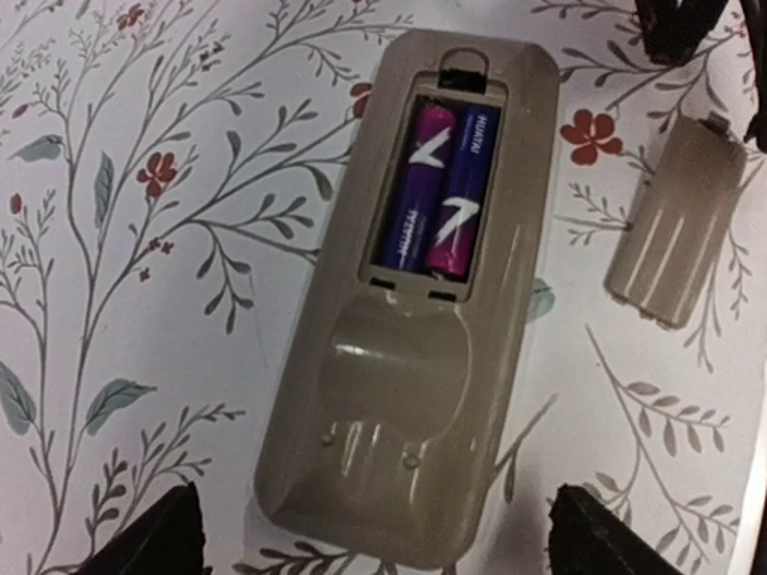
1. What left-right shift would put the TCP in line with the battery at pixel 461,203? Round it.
Right: 2 cm
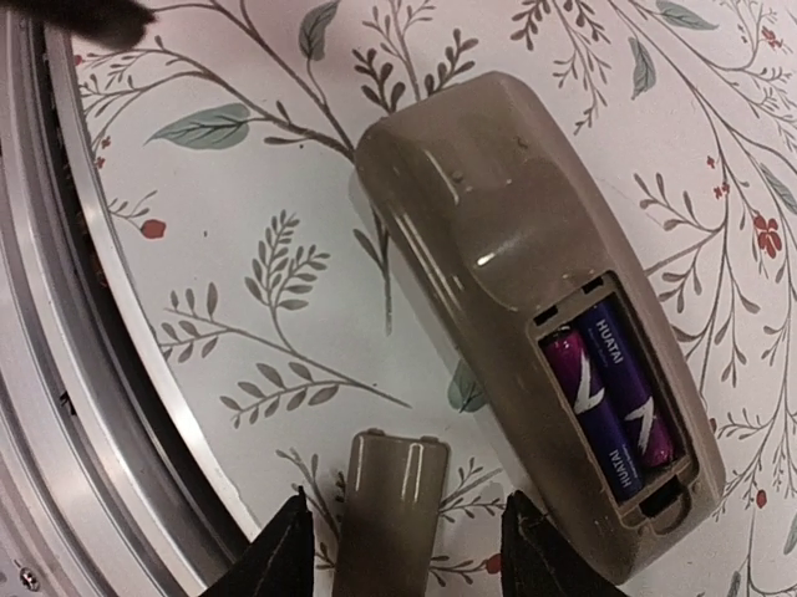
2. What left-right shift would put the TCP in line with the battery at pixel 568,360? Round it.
Right: 3 cm
